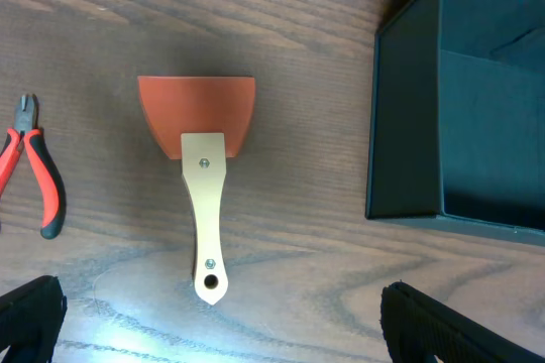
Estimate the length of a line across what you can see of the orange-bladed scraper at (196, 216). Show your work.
True span ≈ 16.9 cm
Edge pixels: (196, 77), (196, 291)
Apparent span = 291 − 77 = 214 px
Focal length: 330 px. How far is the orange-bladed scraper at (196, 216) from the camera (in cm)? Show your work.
Distance from the camera = focal length × true span / apparent span = 330 × 16.9 / 214 = 26.1 cm
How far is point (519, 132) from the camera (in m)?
0.32
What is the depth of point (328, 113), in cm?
29.2
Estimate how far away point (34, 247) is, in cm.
23.9
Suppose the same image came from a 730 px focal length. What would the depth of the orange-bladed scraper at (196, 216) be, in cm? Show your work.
Distance from the camera = focal length × true span / apparent span = 730 × 16.9 / 214 = 57.6 cm
